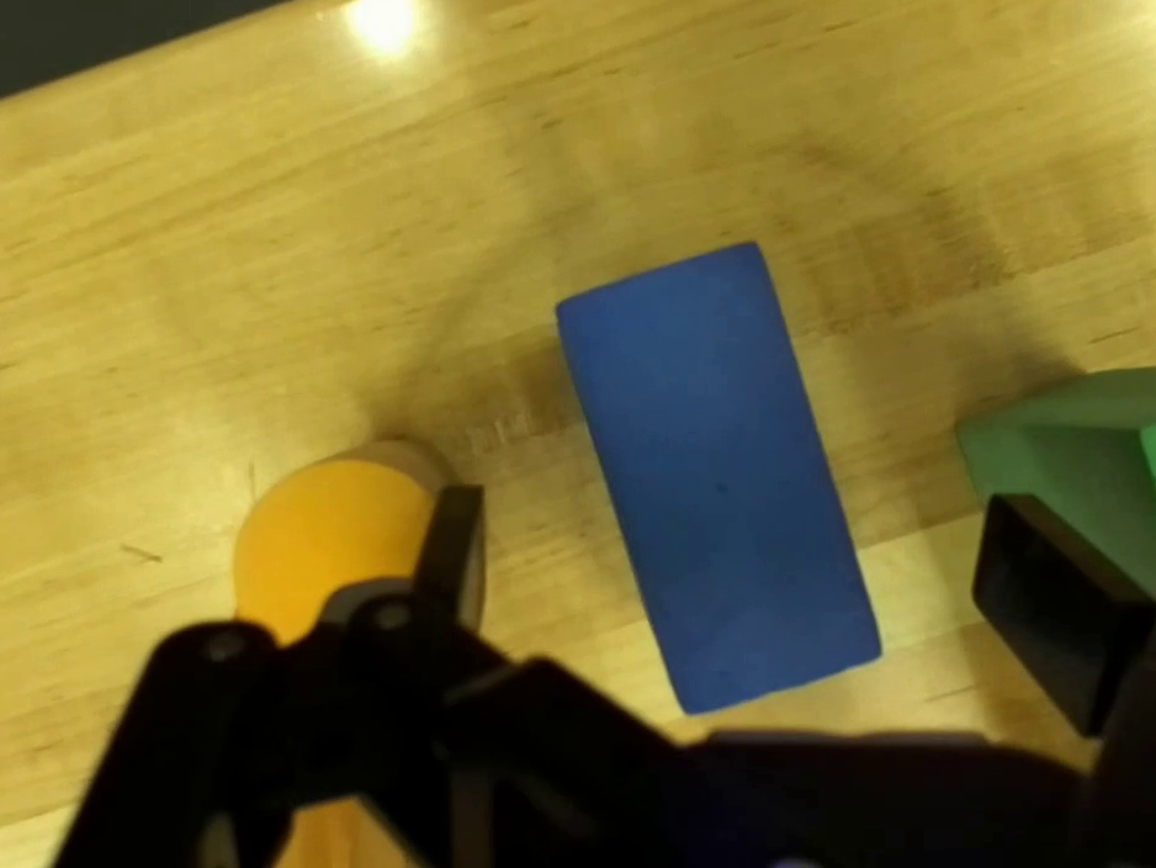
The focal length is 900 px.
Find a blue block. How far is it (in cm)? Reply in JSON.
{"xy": [675, 333], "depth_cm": 15.2}
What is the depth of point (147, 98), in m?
0.230
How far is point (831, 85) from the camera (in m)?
0.226
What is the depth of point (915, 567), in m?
0.226
